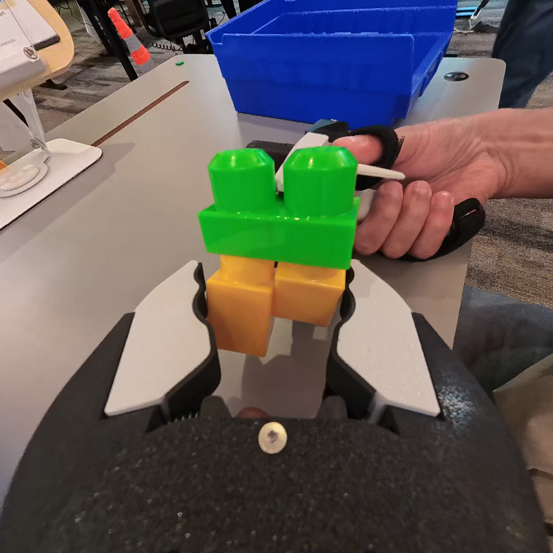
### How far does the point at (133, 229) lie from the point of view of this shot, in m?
Approximately 0.287 meters

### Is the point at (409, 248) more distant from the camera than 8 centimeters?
Yep

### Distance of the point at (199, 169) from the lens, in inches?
Approximately 13.3 inches

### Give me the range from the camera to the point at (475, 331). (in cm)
Approximately 30.9 centimeters

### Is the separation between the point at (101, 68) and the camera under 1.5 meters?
Nope

